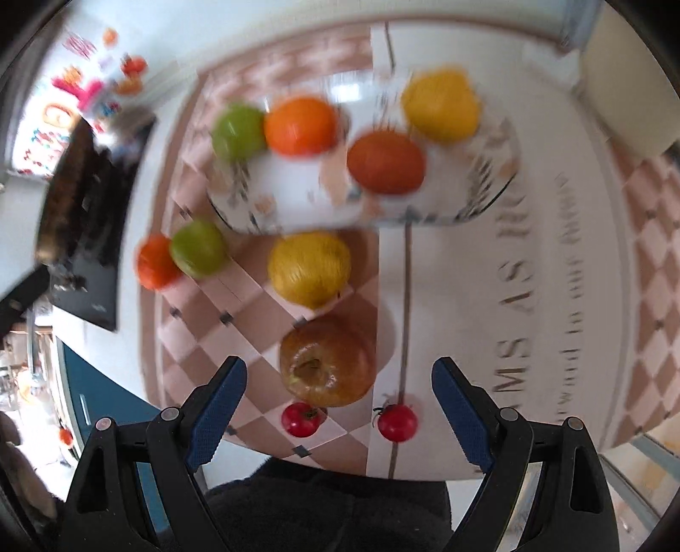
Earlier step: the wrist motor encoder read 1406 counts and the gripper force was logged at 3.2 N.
Q: At what distance from the camera does the spot at (481, 429) appear in cm? Digits only.
A: 6.3
Q: Which has more distance from the camera: the spot at (379, 220) or the brown apple located at (327, 366)?
A: spot at (379, 220)
Q: Answer this for the image: the plate located at (297, 204) closer to the camera than the spot at (438, 367)?
A: no
Q: How far does the spot at (293, 226) lie from the point of view of this shot in cm? Digits only.
A: 19.6
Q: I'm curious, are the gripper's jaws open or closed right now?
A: The gripper's jaws are open.
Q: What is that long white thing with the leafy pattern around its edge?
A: It is a white serving platter decorated with a leafy pattern.
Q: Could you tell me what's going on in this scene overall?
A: A two-jawed gripper with blue pads is held over a kitchen table covered with a patterned cloth. Colorful fruit is spread around, some of it on a decorated dish and some directly on the cloth. A dark stovetop and a teal cabinet can be seen off to the left.
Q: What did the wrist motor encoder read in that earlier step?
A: 1406 counts
